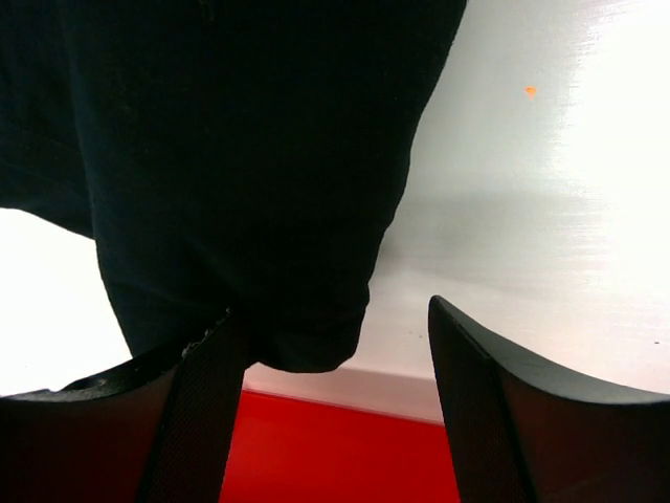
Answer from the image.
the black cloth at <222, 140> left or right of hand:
Left
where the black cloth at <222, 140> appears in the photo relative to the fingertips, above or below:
Above
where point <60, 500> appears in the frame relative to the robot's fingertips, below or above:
Below
